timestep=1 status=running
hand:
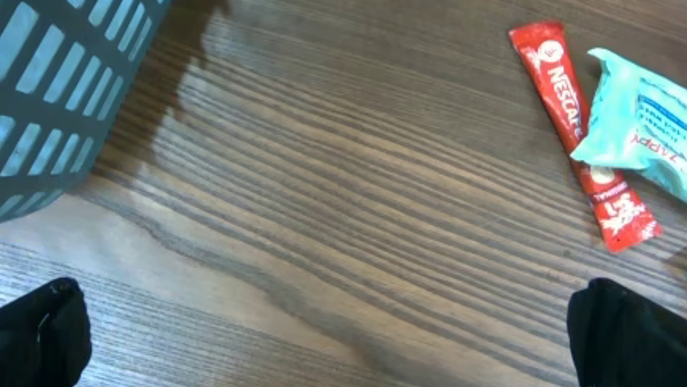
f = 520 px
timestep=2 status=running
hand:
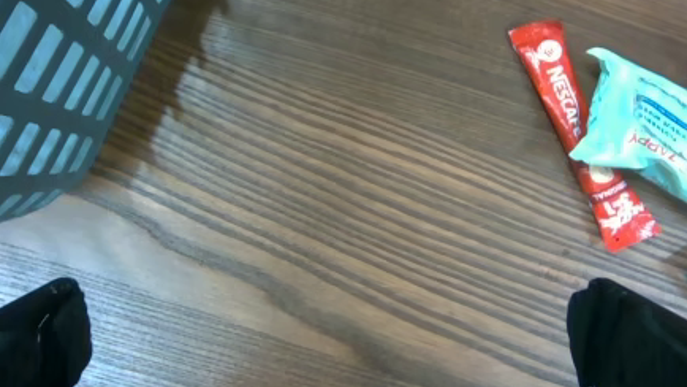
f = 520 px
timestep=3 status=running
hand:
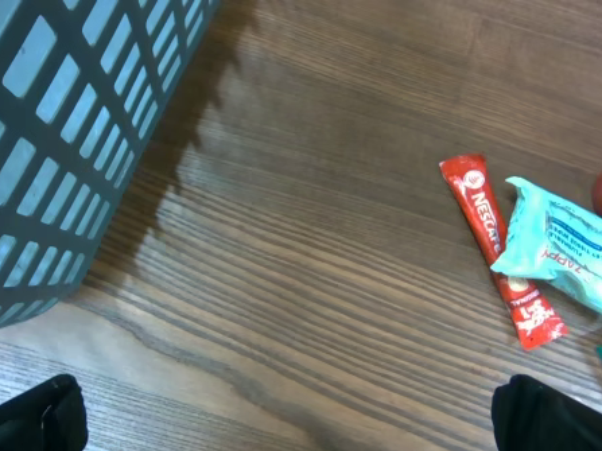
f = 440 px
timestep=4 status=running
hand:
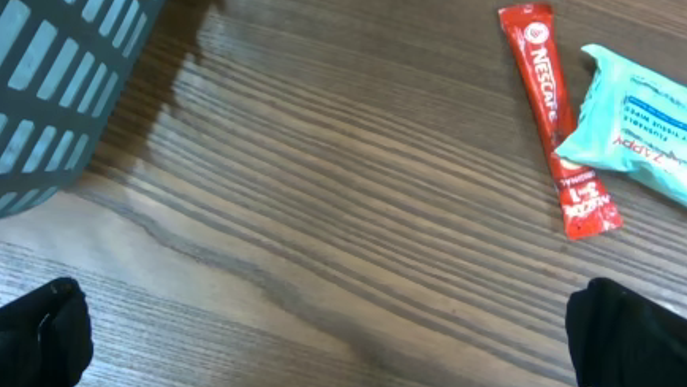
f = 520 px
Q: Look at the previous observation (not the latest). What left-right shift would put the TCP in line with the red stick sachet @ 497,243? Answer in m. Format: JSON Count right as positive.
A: {"right_m": 0.147}
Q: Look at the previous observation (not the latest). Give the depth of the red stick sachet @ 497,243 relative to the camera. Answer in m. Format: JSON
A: {"estimate_m": 0.320}
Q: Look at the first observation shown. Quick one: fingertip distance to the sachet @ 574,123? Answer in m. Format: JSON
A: {"estimate_m": 0.278}
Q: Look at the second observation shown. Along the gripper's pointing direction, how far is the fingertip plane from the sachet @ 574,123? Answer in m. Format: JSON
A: {"estimate_m": 0.223}
